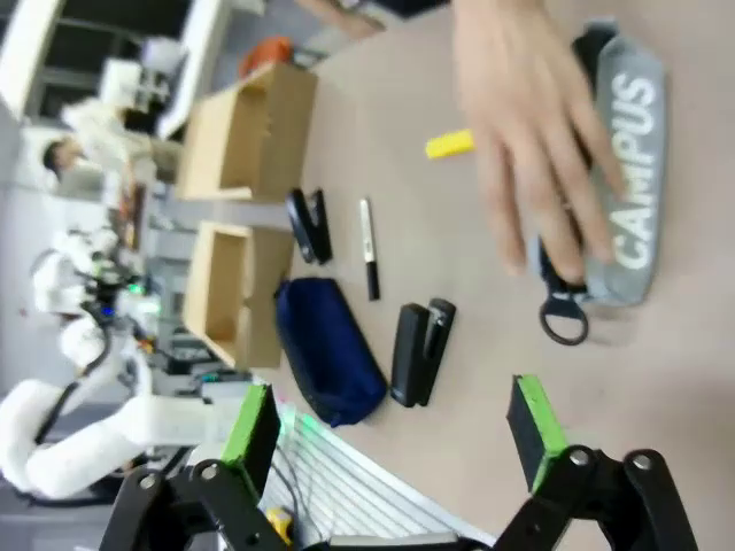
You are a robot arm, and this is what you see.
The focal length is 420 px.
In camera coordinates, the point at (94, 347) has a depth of 37 inches.
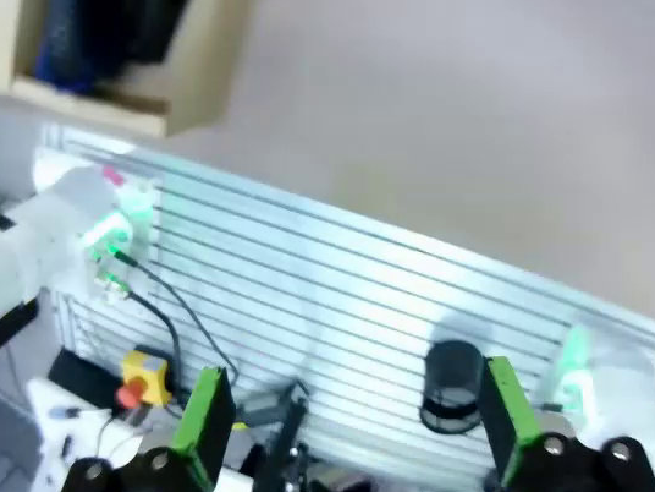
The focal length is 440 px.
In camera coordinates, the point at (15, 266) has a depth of 16 inches.
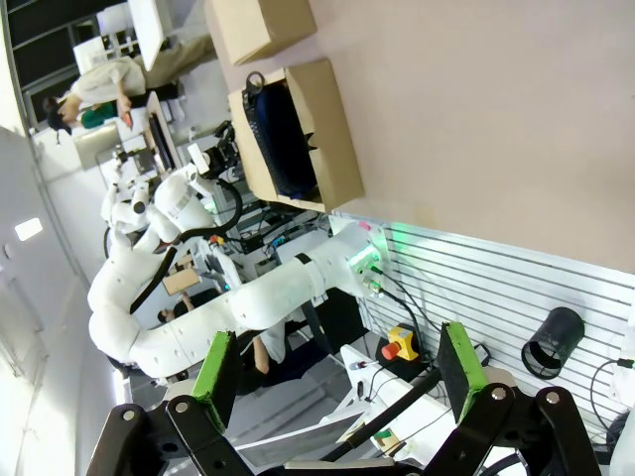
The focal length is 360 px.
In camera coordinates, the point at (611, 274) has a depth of 16 inches.
